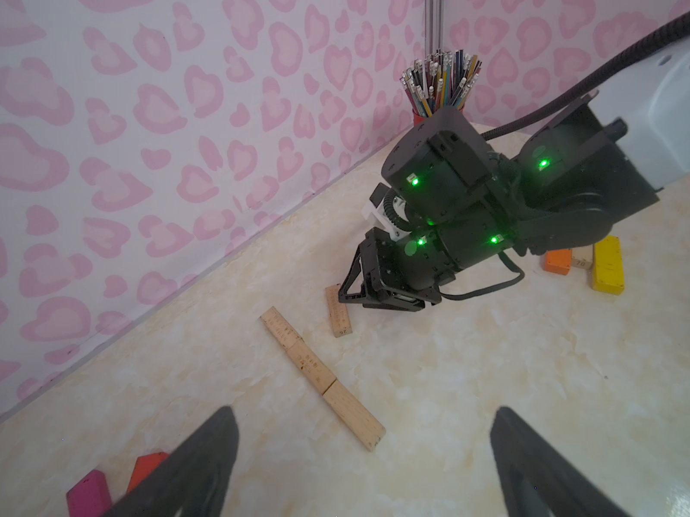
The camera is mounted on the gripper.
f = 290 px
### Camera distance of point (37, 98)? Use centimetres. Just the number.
35.7

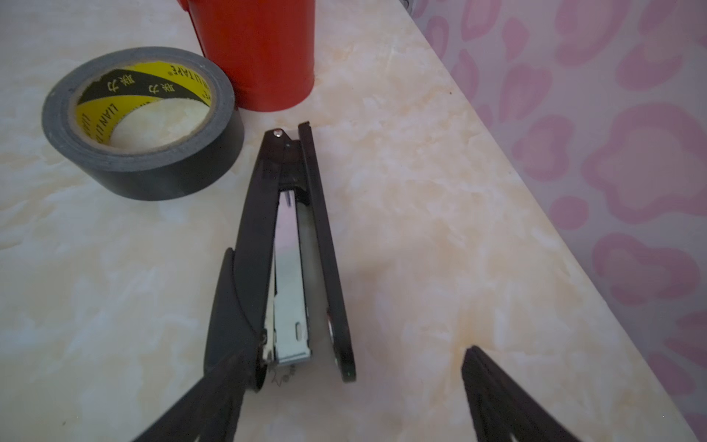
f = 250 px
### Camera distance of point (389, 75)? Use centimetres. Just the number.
26.3

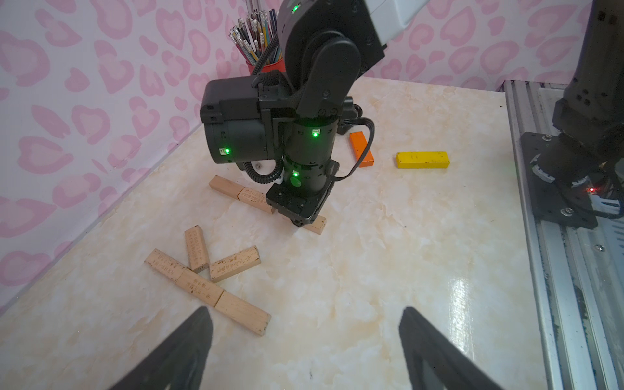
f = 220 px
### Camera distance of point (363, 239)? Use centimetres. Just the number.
35.0

